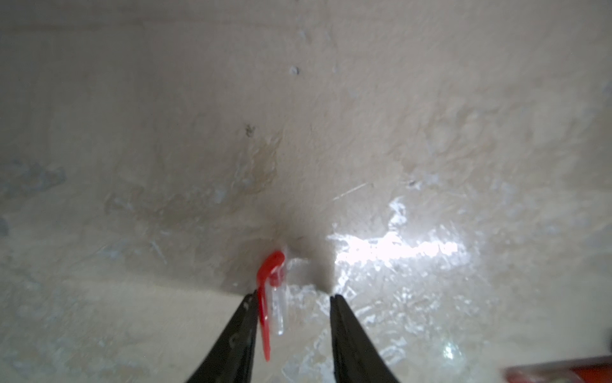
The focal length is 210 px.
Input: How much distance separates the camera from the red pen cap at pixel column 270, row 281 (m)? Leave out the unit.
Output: 0.096
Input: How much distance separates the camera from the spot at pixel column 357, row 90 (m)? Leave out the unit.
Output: 0.074
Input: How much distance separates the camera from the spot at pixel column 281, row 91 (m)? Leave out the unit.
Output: 0.074
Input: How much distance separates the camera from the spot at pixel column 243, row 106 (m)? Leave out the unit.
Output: 0.075
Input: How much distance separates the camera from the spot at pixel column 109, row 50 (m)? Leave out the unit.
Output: 0.069
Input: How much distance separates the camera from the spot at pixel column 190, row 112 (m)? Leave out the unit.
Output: 0.075
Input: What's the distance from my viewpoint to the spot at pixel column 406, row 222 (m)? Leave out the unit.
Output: 0.090
